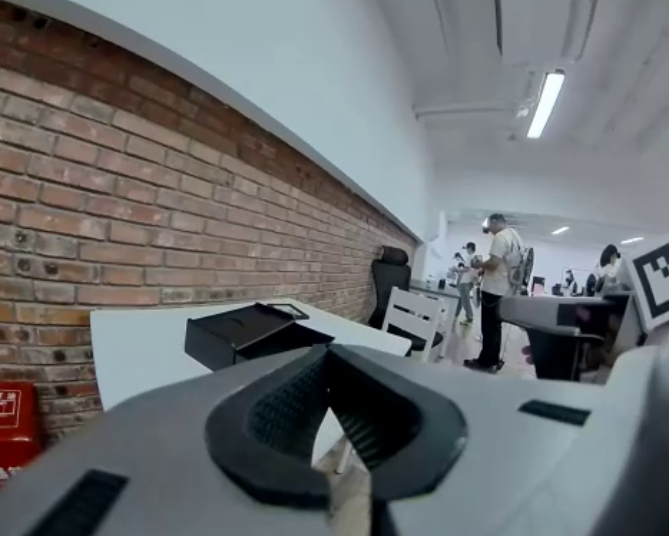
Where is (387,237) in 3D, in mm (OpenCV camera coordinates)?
(552, -312, 2194)

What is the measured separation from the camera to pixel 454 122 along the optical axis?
243.0 centimetres

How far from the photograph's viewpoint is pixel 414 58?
153.2 centimetres

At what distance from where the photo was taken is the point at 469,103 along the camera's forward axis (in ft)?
5.632

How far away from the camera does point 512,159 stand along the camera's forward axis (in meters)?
2.595

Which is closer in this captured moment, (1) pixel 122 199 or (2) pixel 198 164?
(1) pixel 122 199

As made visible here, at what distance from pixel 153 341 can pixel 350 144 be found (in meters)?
1.148

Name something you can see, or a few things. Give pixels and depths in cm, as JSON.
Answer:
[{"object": "box", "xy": [247, 330], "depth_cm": 45.2}]

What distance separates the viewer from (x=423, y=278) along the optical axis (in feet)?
11.462

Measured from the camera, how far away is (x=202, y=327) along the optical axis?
384 mm

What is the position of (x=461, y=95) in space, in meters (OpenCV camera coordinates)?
(1.610, -2.034, 1.918)

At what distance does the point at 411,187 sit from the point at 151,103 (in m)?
2.340

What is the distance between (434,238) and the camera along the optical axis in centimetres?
344.4

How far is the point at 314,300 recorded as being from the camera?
49.42 inches

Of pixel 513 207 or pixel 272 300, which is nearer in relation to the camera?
pixel 272 300

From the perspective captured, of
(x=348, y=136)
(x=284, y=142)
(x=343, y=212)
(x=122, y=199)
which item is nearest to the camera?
(x=122, y=199)

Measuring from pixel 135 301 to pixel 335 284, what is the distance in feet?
3.655

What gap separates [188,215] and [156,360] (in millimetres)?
428
